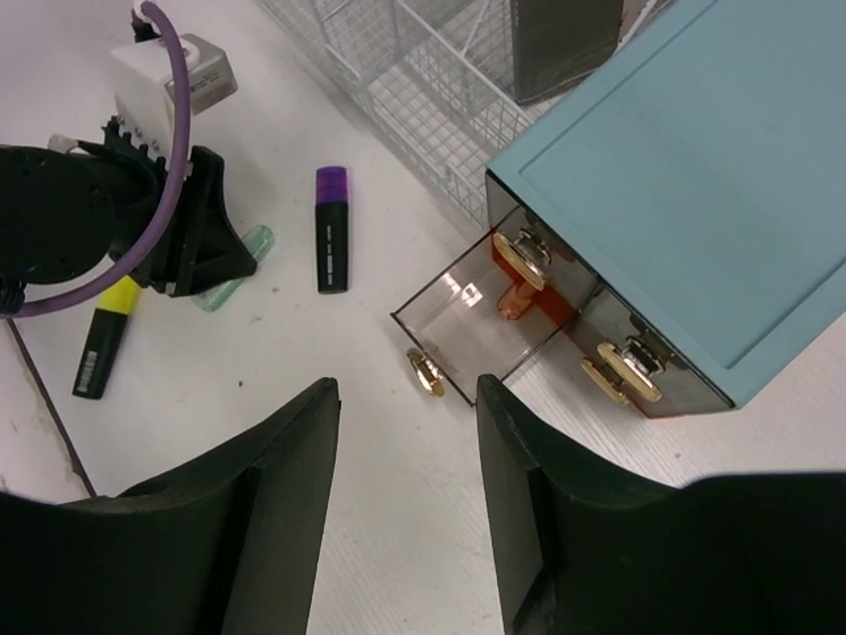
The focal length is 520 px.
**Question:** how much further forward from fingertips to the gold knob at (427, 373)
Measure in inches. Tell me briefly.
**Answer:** 4.7 inches from the fingertips.

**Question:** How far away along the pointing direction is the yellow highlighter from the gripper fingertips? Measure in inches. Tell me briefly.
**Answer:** Roughly 8.2 inches.

